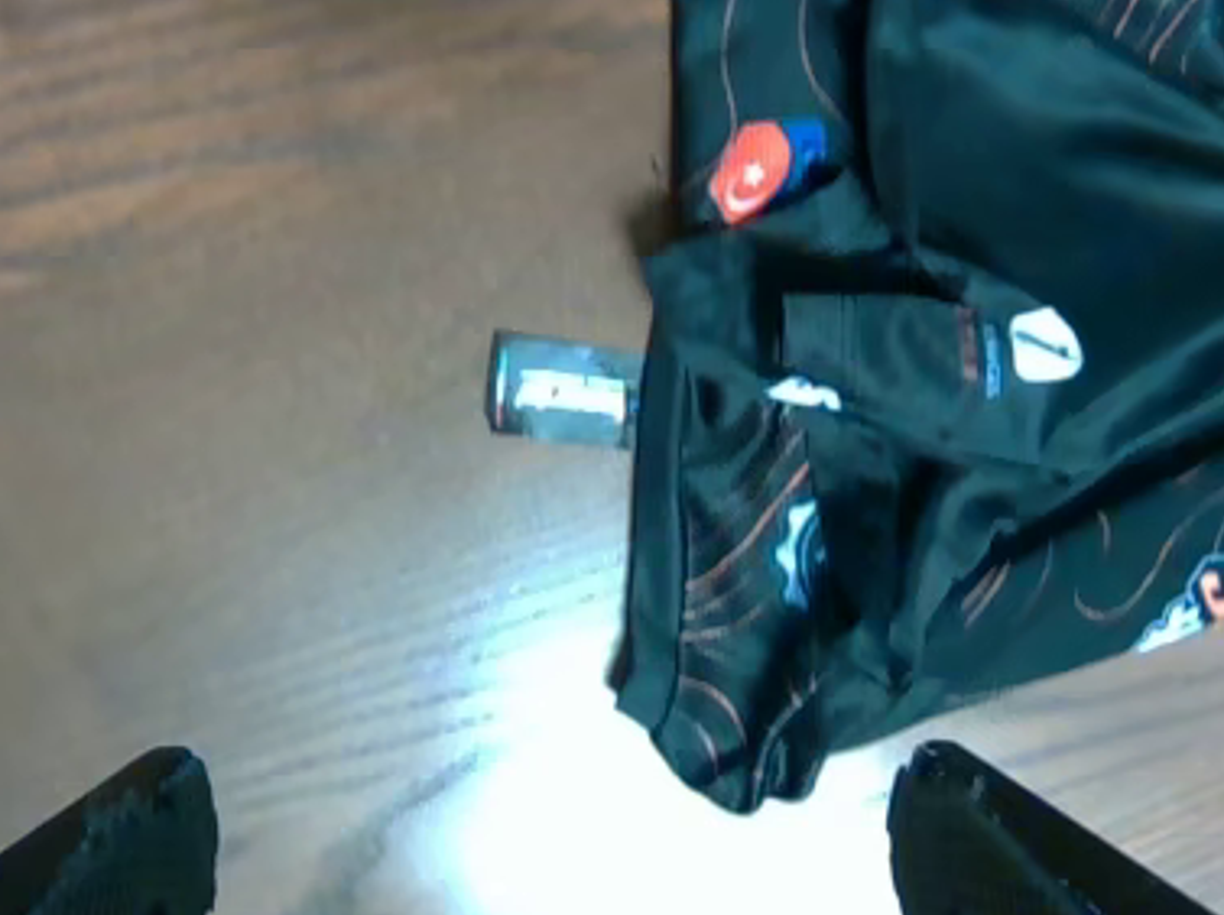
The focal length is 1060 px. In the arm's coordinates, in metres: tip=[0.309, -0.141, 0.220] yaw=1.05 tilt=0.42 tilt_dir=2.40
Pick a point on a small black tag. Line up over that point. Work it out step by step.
Small black tag: at (560, 390)
Where the gripper would land: (482, 500)
Error right in the picture ≈ 0.025 m
Error up in the picture ≈ 0.034 m
Picture right, in the arm's axes = (cos(yaw), sin(yaw)) = (cos(1.05), sin(1.05)) = (0.498, 0.867)
Picture up, in the arm's axes = (-sin(yaw), cos(yaw)) = (-0.867, 0.498)
Move = error right · picture right + error up · picture up = 0.025 · (0.498, 0.867) + 0.034 · (-0.867, 0.498) = (-0.017, 0.039) m
New position = tip + move = (0.309, -0.141) + (-0.017, 0.039) = (0.292, -0.102) m
Distance to move = √((-0.017)² + 0.039²) = 0.043 m
Lined up before moving (within 0.02 m)? 0.043 ≥ 0.02, so no
